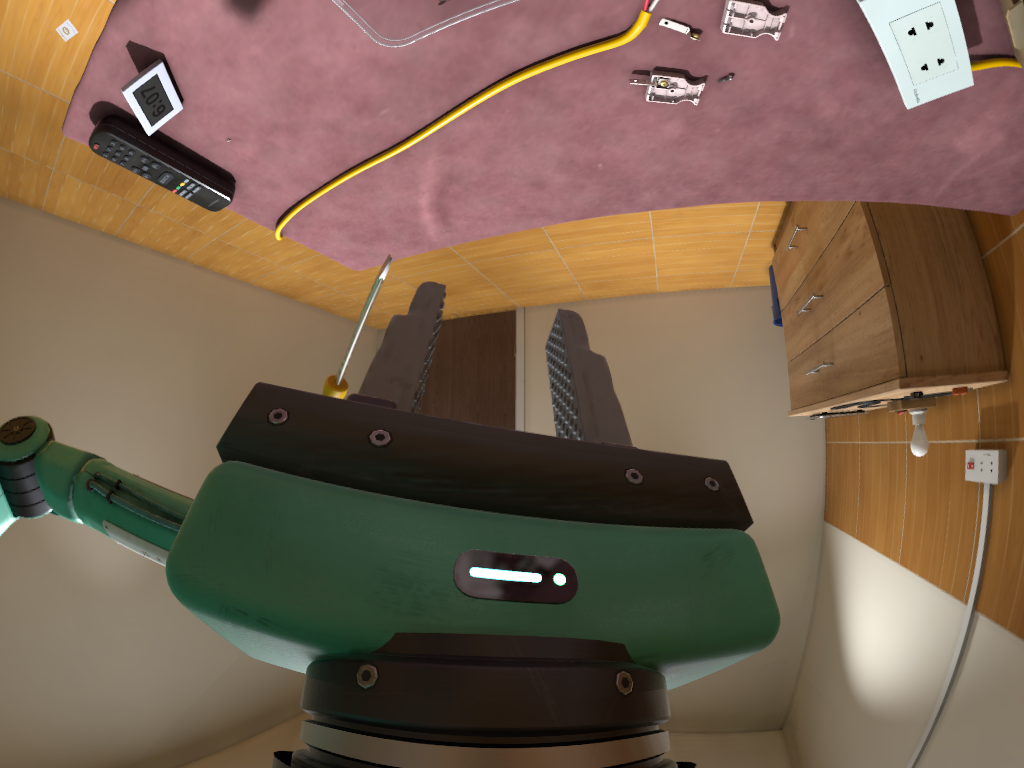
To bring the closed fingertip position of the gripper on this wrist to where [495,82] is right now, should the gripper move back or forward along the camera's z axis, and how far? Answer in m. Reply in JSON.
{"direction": "forward", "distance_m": 0.093}

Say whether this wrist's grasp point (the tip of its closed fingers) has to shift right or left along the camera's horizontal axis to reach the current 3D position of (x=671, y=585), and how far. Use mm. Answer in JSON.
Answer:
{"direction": "right", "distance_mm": 33}

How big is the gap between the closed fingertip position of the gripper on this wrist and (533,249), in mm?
1560

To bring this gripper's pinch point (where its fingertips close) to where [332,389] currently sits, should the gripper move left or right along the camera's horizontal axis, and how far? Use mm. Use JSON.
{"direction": "left", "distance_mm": 84}

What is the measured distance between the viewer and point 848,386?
77.7cm

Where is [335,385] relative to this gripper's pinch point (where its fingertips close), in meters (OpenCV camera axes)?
(-0.084, 0.028, 0.029)

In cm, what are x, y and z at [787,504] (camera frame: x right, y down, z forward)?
(139.1, 60.8, 165.3)

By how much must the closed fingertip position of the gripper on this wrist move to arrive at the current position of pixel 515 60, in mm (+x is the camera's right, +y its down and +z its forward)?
(8, -211, 70)

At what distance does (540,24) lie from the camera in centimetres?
19.8

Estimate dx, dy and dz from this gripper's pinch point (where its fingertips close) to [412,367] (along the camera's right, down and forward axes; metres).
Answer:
(-0.022, 0.023, -0.053)

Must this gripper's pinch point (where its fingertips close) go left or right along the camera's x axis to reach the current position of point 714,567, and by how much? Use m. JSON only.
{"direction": "right", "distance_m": 0.043}

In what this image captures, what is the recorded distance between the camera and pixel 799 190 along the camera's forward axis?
1.129 feet

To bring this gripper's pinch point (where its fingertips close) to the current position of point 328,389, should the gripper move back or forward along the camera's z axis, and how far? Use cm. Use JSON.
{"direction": "forward", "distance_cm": 2.7}

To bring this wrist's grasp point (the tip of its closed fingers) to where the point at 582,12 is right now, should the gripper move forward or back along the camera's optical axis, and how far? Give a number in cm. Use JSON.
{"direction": "forward", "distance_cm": 2.2}

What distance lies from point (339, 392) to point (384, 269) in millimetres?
69

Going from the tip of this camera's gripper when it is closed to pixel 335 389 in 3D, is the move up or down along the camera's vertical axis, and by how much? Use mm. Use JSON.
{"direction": "down", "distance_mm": 30}

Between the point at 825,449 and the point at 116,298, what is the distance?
340.1cm

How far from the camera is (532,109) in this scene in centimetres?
28.6

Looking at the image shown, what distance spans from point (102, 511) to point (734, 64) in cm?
67.6

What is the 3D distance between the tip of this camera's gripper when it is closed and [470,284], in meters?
1.926
